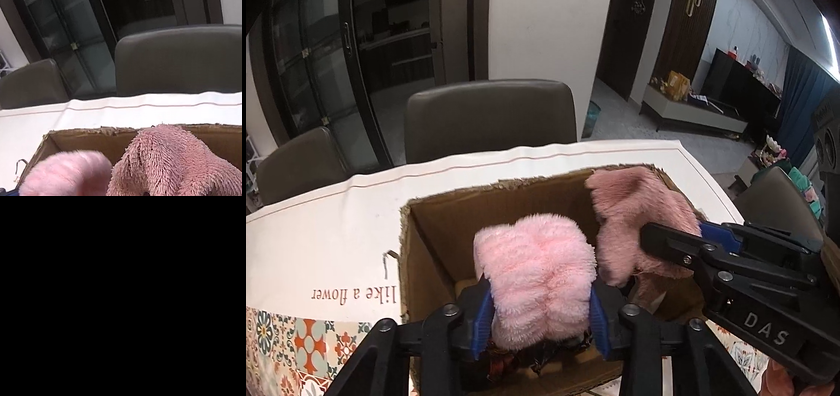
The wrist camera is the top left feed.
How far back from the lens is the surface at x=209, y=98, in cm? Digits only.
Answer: 40.6
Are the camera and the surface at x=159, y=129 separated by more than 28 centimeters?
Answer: No
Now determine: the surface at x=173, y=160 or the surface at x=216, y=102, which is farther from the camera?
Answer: surface at x=216, y=102
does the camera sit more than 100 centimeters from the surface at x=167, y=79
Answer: No
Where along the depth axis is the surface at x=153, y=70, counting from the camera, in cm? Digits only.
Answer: 50.8
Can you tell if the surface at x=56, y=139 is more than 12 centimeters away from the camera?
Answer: Yes
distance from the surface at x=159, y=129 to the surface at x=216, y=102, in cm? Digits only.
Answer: 31.5
